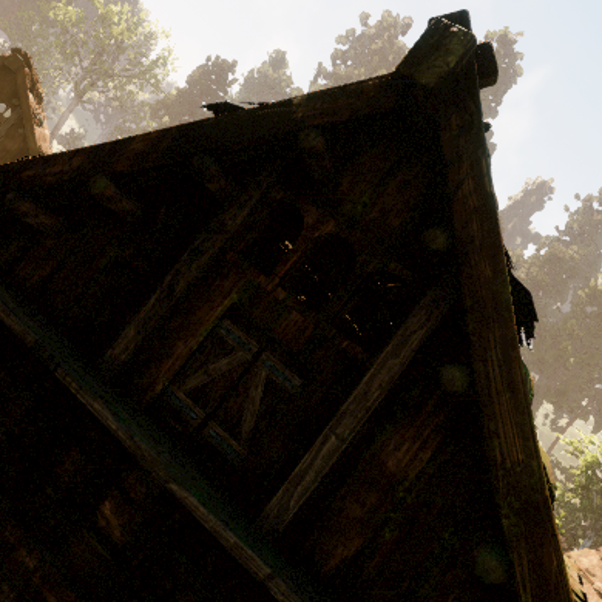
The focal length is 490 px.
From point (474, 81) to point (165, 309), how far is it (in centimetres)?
331

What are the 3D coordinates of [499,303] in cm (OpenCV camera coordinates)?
(144, 2, 344)

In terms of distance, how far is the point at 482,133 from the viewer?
3.76 m

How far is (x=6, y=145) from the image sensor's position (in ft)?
68.5

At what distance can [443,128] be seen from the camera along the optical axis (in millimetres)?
3846

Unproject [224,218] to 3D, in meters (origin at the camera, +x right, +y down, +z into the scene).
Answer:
(-0.70, -0.78, 4.75)

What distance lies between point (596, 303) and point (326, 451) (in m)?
69.0

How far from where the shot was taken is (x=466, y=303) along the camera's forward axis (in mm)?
3503

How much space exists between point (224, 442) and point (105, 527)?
1102 mm

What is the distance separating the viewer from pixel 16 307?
486cm

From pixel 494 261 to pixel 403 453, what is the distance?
65.7 inches

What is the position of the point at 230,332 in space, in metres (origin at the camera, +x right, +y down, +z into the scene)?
(-0.62, 0.29, 4.59)

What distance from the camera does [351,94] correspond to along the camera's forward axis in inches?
167

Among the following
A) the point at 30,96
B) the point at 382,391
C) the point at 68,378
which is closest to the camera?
the point at 382,391

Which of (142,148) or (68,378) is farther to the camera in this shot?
(142,148)

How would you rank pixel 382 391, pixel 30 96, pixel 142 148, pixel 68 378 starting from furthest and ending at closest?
pixel 30 96
pixel 142 148
pixel 68 378
pixel 382 391

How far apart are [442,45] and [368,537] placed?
386 cm

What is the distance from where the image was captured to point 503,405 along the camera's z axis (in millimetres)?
3261

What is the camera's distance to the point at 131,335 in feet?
15.4

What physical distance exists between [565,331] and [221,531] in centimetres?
6466

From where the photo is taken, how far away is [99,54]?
6670 centimetres

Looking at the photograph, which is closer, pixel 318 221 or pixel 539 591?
pixel 539 591

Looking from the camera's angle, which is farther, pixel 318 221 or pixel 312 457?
pixel 318 221
